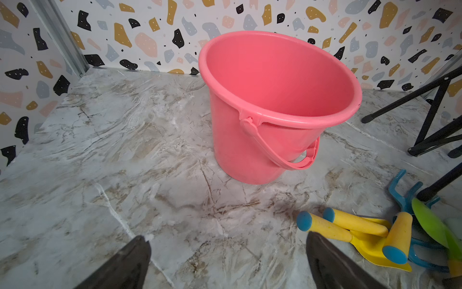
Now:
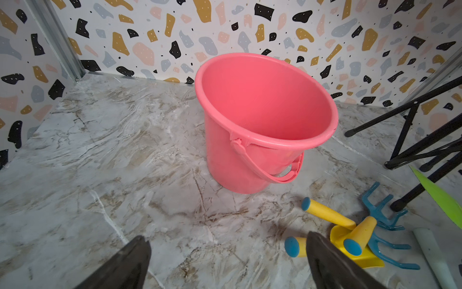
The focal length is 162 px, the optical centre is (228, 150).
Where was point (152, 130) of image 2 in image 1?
[157, 122]
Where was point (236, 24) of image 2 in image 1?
[241, 6]
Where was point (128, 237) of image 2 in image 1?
[134, 231]
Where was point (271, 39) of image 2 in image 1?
[278, 21]
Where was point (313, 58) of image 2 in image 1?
[324, 40]
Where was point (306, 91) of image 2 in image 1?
[322, 69]
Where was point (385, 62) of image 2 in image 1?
[406, 40]
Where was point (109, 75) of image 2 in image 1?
[112, 68]
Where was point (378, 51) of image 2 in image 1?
[397, 28]
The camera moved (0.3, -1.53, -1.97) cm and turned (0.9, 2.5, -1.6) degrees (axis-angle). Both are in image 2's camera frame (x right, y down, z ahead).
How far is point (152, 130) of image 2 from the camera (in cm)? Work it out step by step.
Same point in image 1: (157, 122)
Lens distortion: small
Without the rotation = (157, 122) rotated by (-0.9, -2.5, 1.6) degrees = (149, 122)
Shift in y = 122 − 130 = -8 px, too small to triangulate
Depth ≈ 38.5 cm
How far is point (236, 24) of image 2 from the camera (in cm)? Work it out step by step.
Same point in image 1: (241, 6)
Lens distortion: small, but non-square pixels can throw off triangulation
Depth ≈ 43.4 cm
